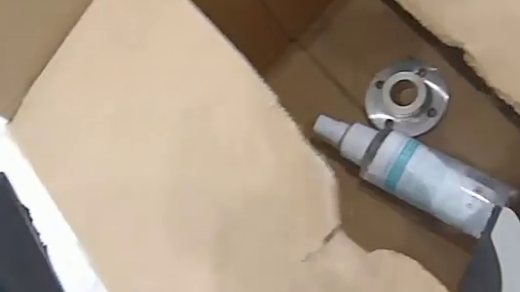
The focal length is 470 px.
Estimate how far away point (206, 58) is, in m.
0.205
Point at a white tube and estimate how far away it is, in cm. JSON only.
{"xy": [418, 170], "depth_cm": 29.2}
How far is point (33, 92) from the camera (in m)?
0.245
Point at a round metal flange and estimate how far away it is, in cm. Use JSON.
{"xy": [406, 95], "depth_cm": 32.6}
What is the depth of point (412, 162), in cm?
29.3
